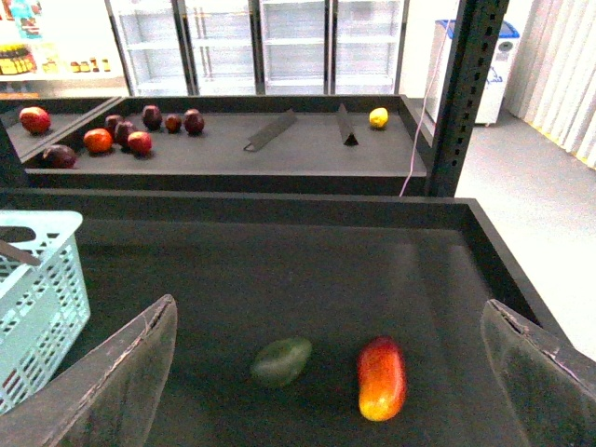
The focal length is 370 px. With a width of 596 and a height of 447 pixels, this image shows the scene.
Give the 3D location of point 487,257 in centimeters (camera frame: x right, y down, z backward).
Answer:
(35.8, 5.6, -69.7)

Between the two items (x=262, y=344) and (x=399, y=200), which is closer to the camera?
(x=262, y=344)

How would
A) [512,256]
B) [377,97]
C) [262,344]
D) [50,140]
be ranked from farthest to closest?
[377,97] → [50,140] → [512,256] → [262,344]

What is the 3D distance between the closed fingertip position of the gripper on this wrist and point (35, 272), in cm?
47.9

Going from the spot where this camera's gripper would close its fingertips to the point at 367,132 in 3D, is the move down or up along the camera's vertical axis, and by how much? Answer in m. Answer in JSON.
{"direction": "up", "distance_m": 0.354}

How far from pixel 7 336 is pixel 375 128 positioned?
1.20 m

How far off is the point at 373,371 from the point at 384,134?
0.96m

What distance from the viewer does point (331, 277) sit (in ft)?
2.30

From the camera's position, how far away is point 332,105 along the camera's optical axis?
1472 mm

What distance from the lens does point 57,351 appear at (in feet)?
1.73

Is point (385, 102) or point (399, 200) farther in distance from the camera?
point (385, 102)

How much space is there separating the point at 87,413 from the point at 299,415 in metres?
0.46

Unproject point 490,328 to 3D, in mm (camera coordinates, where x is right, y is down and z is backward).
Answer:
(51, 27, -97)

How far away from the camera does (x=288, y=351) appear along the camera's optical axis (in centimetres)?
50.9

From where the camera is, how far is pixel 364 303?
25.34 inches

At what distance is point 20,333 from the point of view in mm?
462

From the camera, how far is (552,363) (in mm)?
75

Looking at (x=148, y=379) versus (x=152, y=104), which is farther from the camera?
(x=152, y=104)

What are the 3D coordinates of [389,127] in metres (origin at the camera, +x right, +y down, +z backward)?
(0.330, -0.364, -1.337)

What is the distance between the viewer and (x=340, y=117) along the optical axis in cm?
137.5

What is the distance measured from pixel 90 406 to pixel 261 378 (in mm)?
463

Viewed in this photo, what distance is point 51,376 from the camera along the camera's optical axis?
51.7cm

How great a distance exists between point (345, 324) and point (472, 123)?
18.47 inches

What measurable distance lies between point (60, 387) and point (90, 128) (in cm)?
141.6

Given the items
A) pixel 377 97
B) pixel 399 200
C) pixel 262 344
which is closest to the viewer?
pixel 262 344

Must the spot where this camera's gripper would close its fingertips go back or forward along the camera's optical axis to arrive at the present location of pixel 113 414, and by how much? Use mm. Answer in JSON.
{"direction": "back", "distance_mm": 29}

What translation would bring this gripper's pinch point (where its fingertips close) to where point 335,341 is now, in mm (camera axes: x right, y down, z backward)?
(49, 151, -465)
